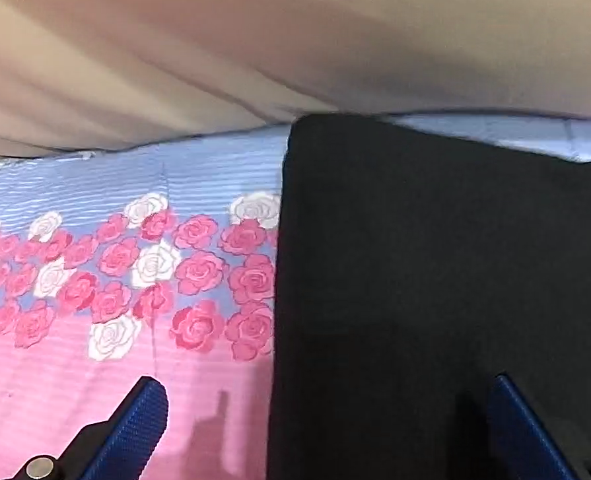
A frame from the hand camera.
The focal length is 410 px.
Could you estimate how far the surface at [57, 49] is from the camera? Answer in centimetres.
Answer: 30.9 cm
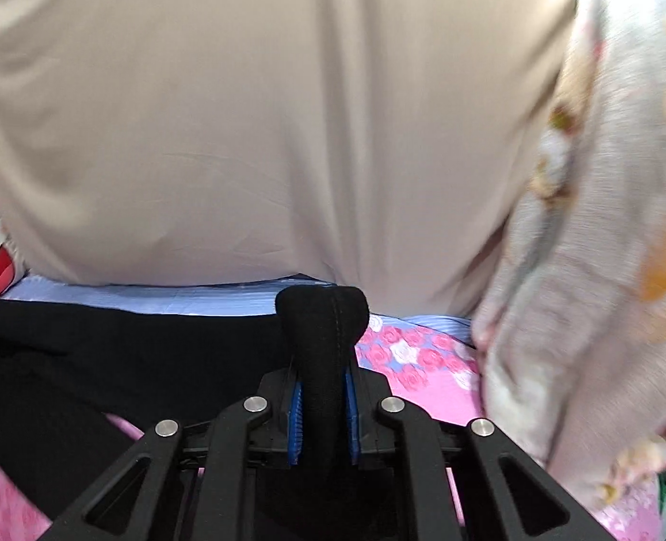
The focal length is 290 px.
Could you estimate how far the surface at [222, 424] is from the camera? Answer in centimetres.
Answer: 6.7 cm
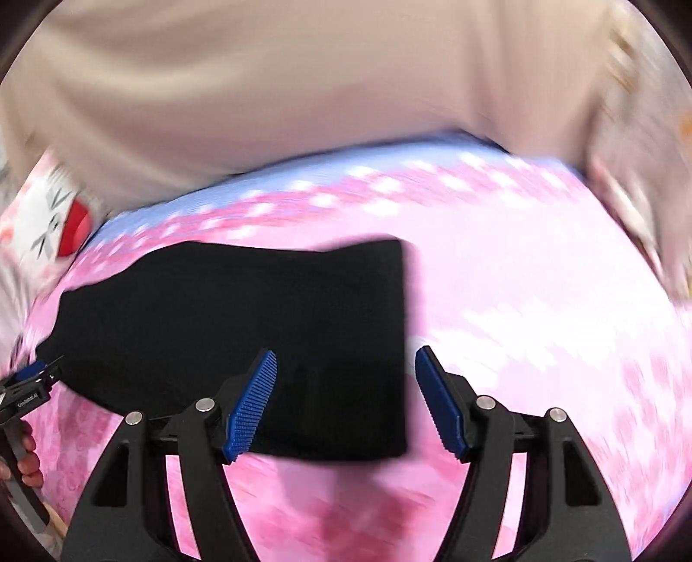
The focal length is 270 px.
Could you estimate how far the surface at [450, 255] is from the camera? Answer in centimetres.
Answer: 25.4 cm
